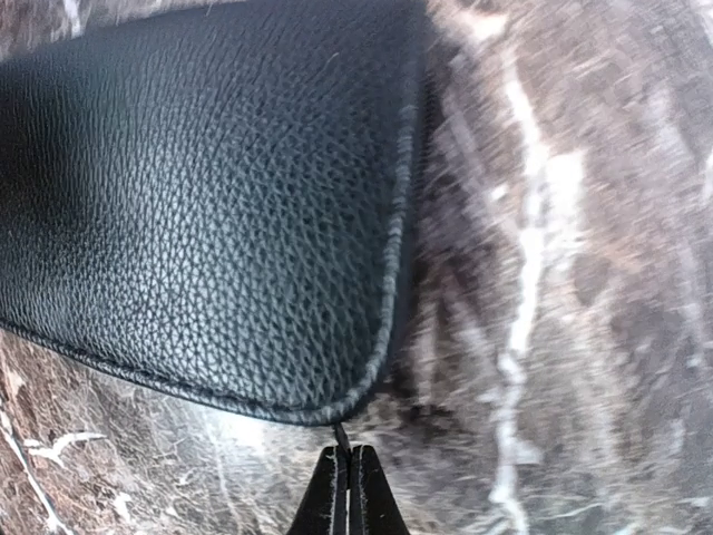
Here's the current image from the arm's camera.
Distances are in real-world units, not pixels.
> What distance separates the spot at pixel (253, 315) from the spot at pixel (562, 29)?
Close to 13.2cm.
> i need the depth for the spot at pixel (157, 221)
Roughly 10.4cm from the viewpoint.
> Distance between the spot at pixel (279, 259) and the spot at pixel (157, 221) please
My estimate is 4.1cm.
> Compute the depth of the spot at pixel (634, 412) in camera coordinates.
Around 10.0cm.
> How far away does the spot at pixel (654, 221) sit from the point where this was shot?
About 9.5cm.
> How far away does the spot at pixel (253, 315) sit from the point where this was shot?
I'd say 10.1cm.
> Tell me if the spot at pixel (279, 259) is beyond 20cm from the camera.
No
